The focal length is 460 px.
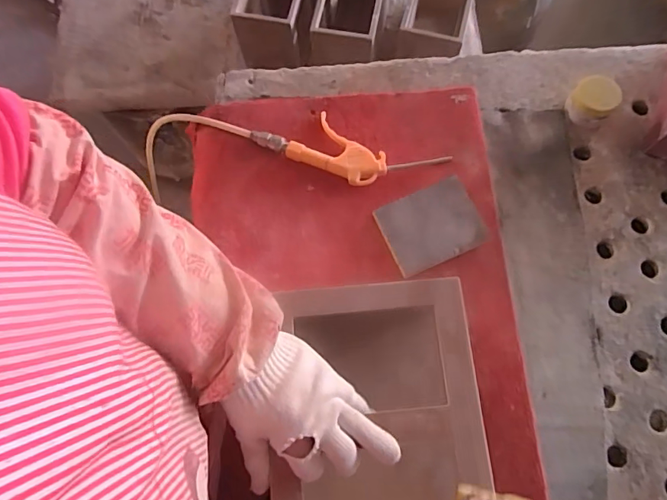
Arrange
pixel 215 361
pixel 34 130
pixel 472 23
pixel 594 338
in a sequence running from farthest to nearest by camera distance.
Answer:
pixel 472 23 > pixel 594 338 > pixel 215 361 > pixel 34 130

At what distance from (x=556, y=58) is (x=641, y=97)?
5.30 inches

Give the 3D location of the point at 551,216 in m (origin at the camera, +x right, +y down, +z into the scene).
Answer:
(0.292, -0.045, 0.612)

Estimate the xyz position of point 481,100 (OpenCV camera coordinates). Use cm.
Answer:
(21.9, -22.1, 67.9)

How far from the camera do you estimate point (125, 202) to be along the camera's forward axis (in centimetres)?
33.7

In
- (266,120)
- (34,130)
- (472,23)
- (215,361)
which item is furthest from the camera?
(472,23)

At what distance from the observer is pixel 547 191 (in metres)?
0.62

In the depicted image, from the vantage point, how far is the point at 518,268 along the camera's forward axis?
23.50 inches

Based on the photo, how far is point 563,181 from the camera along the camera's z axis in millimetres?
624

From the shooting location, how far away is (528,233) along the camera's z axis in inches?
23.98

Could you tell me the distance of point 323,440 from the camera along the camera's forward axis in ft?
1.29

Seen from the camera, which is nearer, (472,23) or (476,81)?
(476,81)

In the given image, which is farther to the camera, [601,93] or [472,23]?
[472,23]

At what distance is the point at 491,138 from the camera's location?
65.3 centimetres

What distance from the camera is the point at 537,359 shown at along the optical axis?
546mm

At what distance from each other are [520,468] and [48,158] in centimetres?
53.5

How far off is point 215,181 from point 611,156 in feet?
1.79

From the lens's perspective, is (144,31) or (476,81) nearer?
(476,81)

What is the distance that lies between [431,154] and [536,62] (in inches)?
8.81

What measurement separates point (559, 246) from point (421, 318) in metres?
0.22

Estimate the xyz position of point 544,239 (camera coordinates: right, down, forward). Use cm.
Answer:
(27.8, -1.4, 60.4)

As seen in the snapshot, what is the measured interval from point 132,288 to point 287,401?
0.15 meters

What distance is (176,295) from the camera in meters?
0.35
